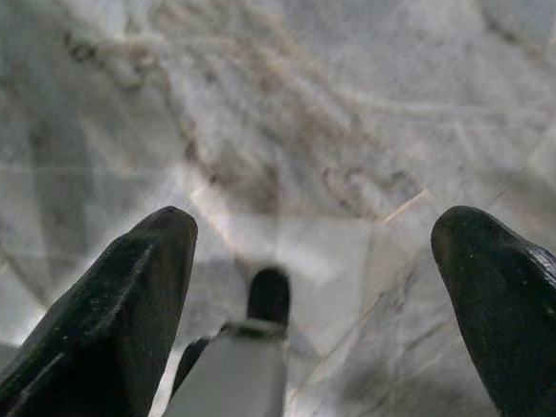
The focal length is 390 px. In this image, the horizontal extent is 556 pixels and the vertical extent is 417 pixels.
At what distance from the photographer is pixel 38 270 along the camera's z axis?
2.132 ft

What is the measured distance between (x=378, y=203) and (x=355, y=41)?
284 millimetres

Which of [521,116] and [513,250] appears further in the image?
[521,116]

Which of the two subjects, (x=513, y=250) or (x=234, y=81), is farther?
(x=234, y=81)

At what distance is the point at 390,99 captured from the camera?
667 millimetres

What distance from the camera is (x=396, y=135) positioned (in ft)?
2.18

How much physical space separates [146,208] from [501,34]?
2.252 ft

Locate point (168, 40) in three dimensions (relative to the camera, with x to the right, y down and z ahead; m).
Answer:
(-0.189, -0.291, 0.674)

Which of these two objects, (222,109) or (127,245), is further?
(222,109)

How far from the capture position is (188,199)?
65.8 cm

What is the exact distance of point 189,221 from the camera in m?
0.11

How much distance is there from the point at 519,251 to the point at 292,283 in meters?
0.59

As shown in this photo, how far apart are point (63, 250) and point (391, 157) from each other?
0.58 metres

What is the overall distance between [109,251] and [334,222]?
59.2 cm

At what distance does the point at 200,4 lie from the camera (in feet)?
2.22

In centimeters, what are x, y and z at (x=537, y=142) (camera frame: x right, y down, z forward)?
(45.1, -11.6, 66.5)

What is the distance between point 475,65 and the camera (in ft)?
2.20

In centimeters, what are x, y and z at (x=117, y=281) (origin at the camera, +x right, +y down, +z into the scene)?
(-2.6, 1.2, 6.4)

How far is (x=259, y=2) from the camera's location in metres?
0.68

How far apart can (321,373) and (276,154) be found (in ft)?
1.22

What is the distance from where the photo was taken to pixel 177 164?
0.66m
